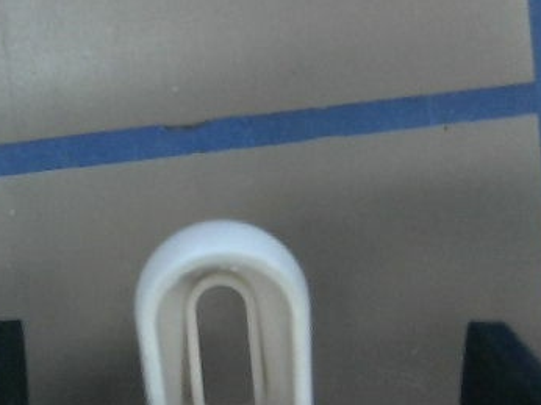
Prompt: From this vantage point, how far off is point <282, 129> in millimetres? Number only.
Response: 223

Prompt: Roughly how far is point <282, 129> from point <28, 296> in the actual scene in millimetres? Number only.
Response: 95

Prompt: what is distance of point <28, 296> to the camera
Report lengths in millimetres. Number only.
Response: 221

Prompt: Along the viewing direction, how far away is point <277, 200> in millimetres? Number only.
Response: 226

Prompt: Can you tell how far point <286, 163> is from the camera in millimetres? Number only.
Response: 225

